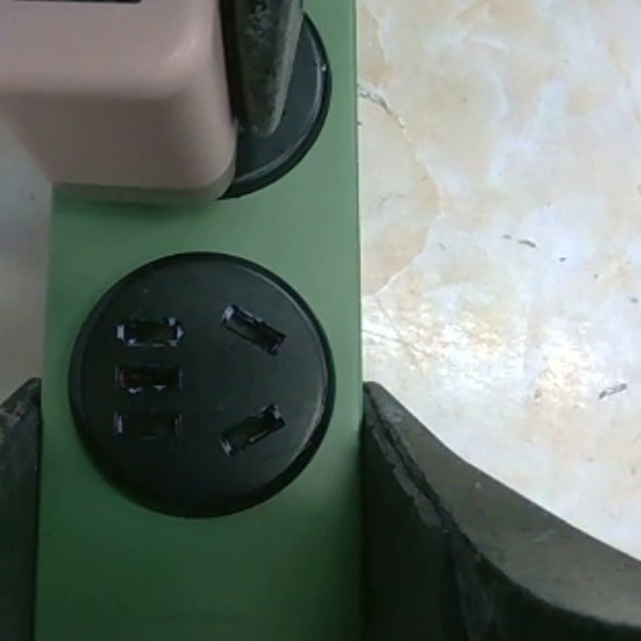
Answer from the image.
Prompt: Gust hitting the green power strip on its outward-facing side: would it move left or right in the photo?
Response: right

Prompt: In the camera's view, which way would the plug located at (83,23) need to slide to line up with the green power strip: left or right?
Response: right

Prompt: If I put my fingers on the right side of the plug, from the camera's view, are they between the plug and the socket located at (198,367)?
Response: yes

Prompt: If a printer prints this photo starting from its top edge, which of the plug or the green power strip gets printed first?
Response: the plug

